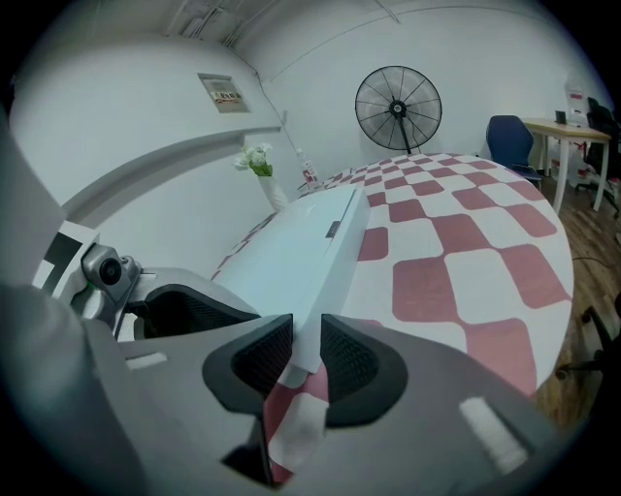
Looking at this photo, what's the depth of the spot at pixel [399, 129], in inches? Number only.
40.0
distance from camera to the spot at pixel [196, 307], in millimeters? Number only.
96
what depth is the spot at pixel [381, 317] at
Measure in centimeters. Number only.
13.0
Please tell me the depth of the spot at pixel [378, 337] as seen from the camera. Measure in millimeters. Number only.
63
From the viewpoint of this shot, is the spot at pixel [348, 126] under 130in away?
yes
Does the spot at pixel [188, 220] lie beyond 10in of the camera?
yes
